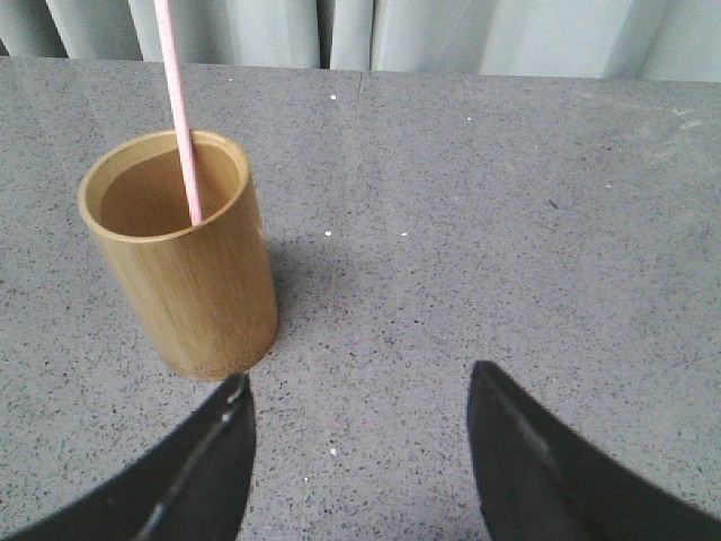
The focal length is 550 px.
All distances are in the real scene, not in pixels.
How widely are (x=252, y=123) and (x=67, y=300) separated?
0.745 ft

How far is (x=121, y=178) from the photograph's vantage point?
0.287 meters

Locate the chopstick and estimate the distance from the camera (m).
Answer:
[178, 107], 0.282 m

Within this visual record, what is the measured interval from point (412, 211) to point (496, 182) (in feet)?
0.259

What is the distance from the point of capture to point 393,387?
0.336 meters

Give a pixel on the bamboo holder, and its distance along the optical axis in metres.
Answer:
[186, 265], 0.255 metres

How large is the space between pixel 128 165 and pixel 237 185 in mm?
56

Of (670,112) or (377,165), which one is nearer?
(377,165)

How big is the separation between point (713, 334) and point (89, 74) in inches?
23.29

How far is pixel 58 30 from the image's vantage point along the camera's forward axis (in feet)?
1.991

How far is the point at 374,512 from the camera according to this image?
288 mm

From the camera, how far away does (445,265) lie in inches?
15.74

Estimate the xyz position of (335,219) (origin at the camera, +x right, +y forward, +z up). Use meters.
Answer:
(-0.017, 0.432, 0.030)

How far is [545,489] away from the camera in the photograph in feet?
0.239

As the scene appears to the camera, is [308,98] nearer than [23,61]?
Yes

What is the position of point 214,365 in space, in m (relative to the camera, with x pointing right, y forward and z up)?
(-0.083, 0.323, -0.063)

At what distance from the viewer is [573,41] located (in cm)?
54.8

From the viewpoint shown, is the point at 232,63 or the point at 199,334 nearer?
the point at 199,334

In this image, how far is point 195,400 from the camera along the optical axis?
329mm
